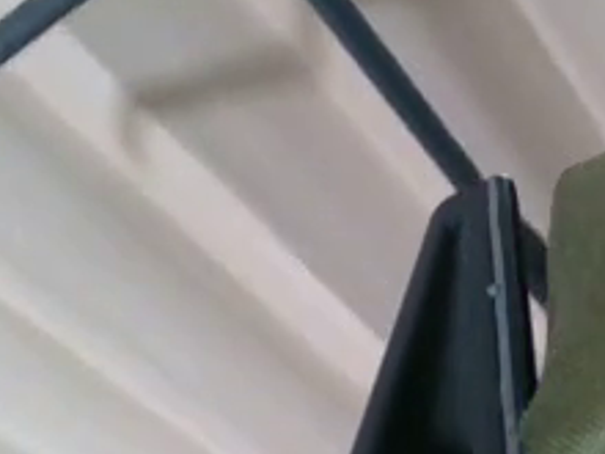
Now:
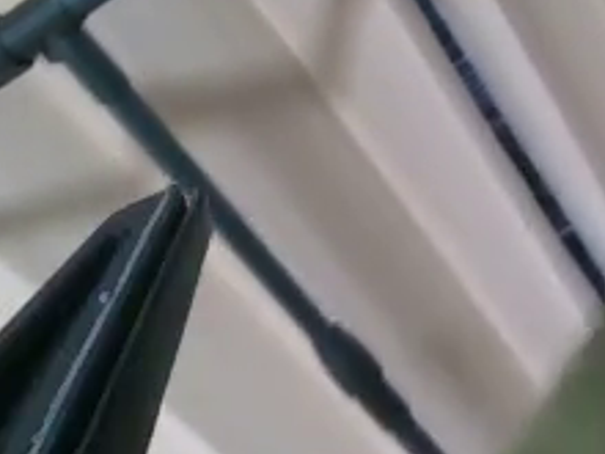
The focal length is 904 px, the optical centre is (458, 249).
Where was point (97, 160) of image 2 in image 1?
[263, 33]
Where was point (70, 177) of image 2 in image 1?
[236, 50]
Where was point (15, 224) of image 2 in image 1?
[183, 97]
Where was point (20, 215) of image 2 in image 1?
[188, 89]
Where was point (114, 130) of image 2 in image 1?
out of view
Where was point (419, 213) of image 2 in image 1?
[588, 92]
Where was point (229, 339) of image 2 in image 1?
[387, 220]
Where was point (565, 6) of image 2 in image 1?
out of view
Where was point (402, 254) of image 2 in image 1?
[568, 136]
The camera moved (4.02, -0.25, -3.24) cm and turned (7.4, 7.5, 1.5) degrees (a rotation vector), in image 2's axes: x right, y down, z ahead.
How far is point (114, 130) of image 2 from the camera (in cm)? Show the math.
In image 1: out of view, so can't triangulate
Depth: about 71.5 cm
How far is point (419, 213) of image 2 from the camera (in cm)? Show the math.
In image 1: (588, 92)
Lens distortion: small
With the camera's turn undone = (588, 92) rotated by (-7.4, -7.5, -1.5) degrees = (465, 210)
Parallax in x = 465 - 419 = 46 px
Pixels from centre = 465 - 458 = 7 px
Depth = (focal length * move right - pixels from centre * move ahead) / parallax = (904 * 4.02 - 7 * (-3.24)) / 46 = (3634.08 - (-22.68)) / 46 = 3656.76 / 46 = 79.5 cm
